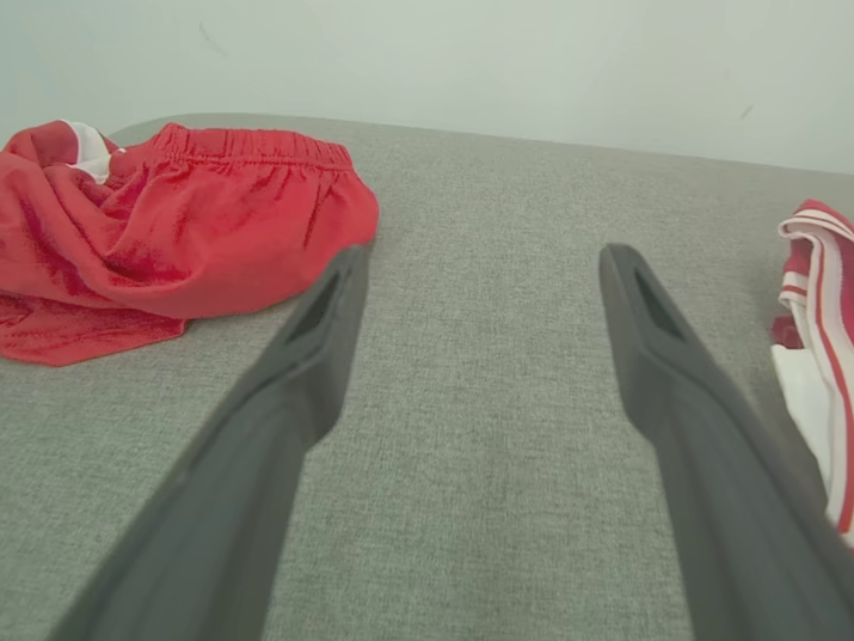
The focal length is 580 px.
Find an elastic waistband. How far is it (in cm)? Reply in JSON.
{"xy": [229, 146], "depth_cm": 26.6}
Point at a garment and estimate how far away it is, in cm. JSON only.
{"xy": [108, 242], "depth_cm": 23.8}
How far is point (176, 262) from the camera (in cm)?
23.4
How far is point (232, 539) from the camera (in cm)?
6.2
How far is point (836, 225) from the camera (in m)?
0.26
